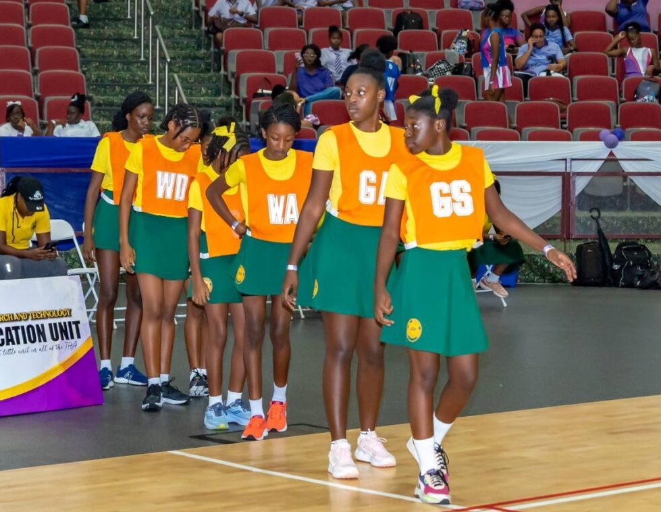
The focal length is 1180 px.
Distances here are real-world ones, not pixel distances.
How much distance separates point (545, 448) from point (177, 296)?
95.4 inches

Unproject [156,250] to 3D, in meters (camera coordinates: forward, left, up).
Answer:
(6.82, 1.00, 0.03)

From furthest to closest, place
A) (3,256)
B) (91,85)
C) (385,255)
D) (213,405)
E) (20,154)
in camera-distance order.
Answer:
(91,85) → (20,154) → (3,256) → (213,405) → (385,255)

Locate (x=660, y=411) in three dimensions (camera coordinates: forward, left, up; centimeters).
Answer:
(669, -187, -88)

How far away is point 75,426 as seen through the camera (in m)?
6.38

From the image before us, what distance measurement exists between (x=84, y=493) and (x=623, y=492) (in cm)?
219

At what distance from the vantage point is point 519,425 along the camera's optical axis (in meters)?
6.26

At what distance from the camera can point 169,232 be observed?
690cm

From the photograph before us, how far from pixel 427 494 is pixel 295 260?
3.84 ft

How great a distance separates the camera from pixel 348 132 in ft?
16.8

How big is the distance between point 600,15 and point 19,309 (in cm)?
1322

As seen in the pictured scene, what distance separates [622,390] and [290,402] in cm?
212

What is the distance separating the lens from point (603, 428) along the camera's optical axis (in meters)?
6.19

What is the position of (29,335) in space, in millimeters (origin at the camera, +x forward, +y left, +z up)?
(6809, 1733, -457)

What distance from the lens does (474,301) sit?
15.6ft

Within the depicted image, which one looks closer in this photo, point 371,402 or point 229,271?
point 371,402

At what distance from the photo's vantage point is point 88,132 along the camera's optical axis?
40.4ft

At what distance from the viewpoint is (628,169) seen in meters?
14.4

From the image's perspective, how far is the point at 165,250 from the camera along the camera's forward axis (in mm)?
6831

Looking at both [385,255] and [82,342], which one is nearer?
[385,255]

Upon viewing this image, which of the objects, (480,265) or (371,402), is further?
(480,265)

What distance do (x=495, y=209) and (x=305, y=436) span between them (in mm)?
1852

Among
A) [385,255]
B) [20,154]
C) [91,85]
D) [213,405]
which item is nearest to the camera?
[385,255]
